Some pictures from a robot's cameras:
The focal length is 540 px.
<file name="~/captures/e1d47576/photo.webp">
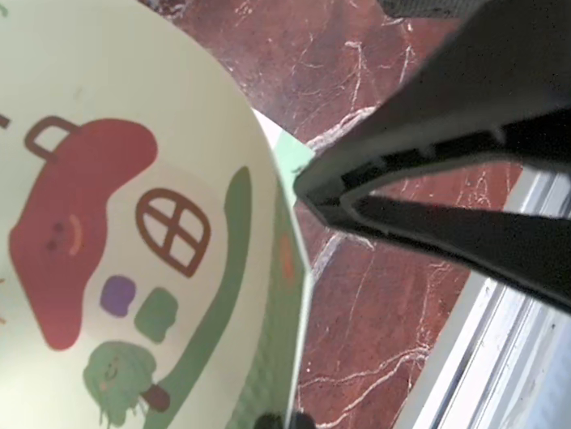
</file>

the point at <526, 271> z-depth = 10.2 cm
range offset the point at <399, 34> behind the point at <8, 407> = 8.7 cm
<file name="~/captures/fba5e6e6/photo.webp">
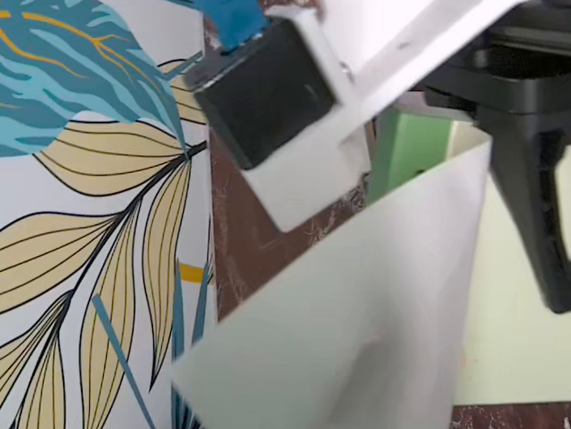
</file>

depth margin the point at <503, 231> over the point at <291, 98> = 4.3 cm
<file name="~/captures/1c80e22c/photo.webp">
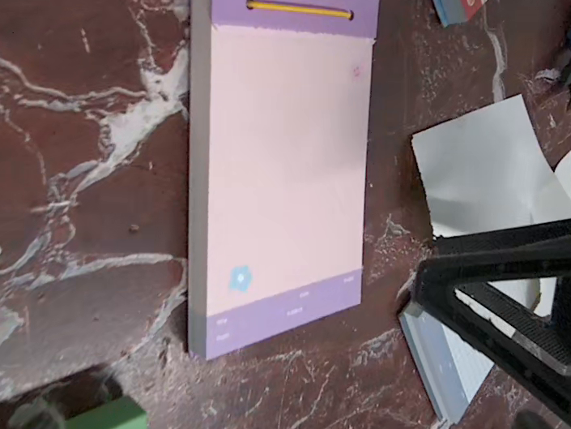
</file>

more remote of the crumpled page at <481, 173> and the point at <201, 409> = the crumpled page at <481, 173>
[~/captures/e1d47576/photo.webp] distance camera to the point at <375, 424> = 25.1 cm
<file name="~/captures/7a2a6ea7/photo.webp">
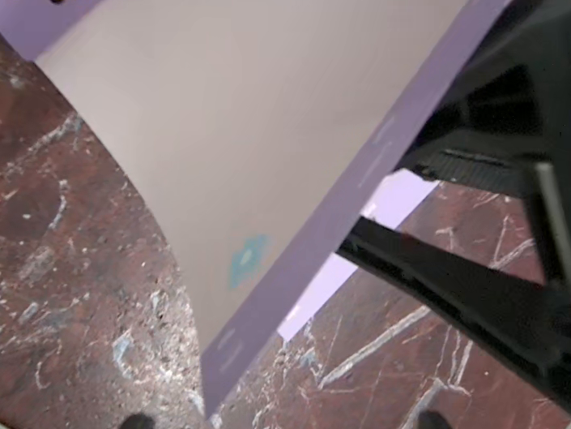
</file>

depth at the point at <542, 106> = 6.9 cm
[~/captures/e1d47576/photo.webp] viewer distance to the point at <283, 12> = 18.0 cm
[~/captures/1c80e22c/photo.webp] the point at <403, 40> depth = 29.1 cm
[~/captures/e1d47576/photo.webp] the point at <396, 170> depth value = 9.5 cm
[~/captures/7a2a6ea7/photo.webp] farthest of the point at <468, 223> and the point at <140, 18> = the point at <468, 223>
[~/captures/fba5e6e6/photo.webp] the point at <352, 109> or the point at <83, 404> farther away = the point at <83, 404>
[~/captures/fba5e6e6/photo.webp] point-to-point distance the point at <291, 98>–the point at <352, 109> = 1.6 cm
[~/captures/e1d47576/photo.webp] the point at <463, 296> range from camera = 27.9 cm
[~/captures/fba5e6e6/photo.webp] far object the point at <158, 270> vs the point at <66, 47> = the point at <158, 270>
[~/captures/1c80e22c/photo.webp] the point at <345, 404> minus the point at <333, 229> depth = 5.1 cm
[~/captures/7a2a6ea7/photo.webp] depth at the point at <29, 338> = 18.9 cm
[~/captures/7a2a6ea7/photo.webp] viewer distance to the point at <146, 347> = 20.5 cm
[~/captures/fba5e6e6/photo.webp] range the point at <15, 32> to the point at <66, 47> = 5.4 cm
